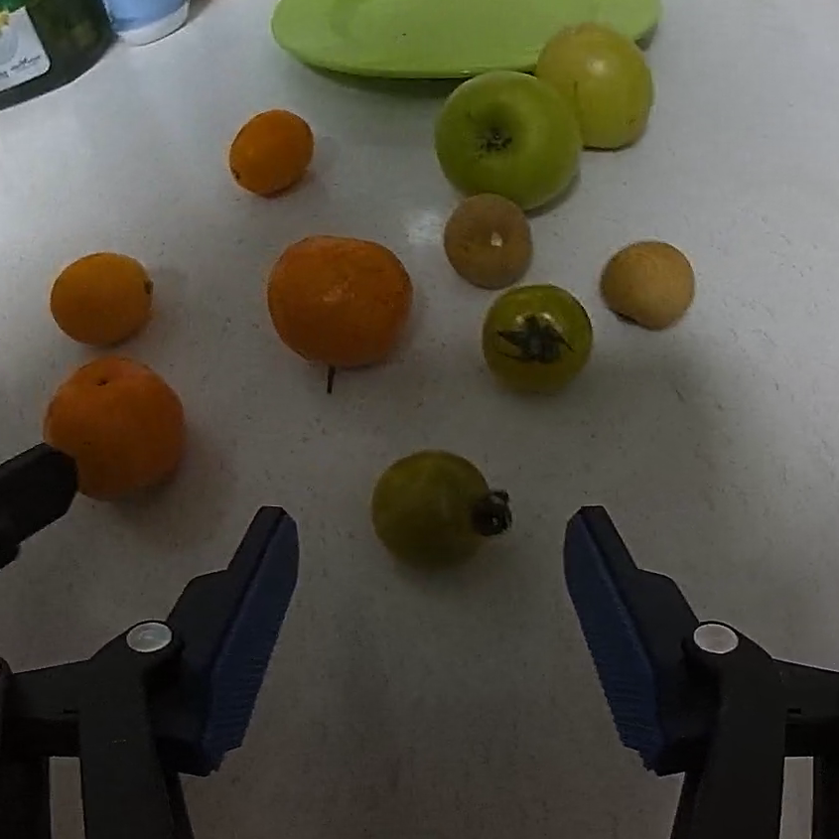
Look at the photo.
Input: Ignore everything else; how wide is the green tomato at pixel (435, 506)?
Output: 0.029 meters
